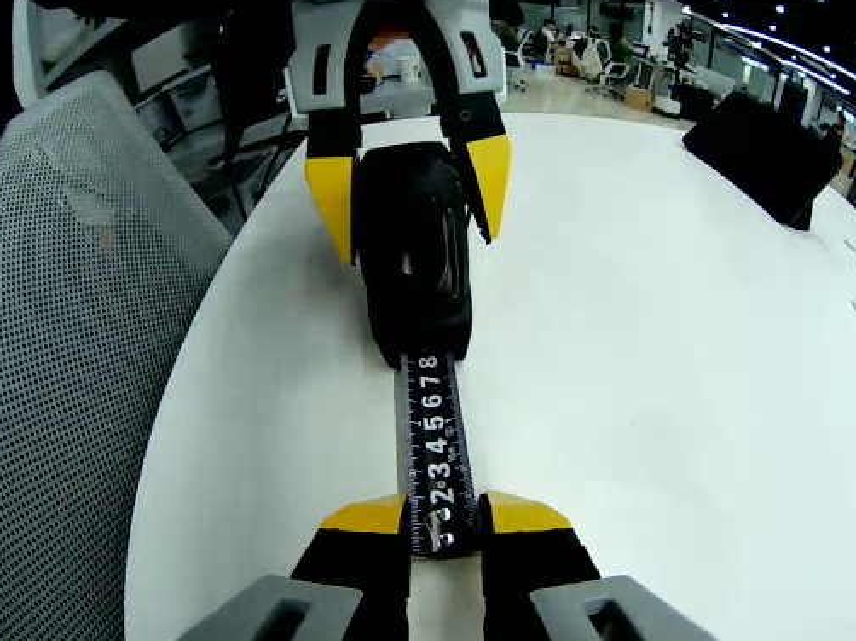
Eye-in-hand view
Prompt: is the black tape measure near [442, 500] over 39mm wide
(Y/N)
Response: N

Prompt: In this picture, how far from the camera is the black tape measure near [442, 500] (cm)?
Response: 11.6

